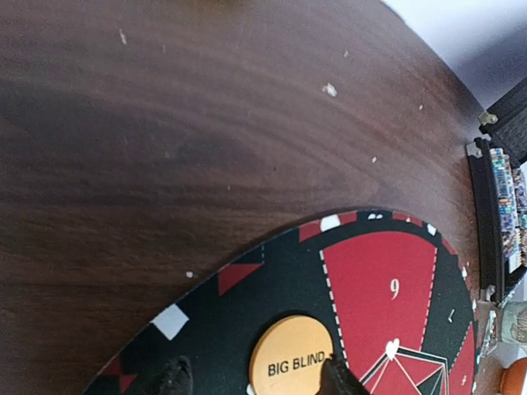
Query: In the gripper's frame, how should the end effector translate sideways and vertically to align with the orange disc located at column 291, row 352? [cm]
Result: right 1.6 centimetres / down 2.4 centimetres
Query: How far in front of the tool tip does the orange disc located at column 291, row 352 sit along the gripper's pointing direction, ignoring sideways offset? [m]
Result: 0.029 metres
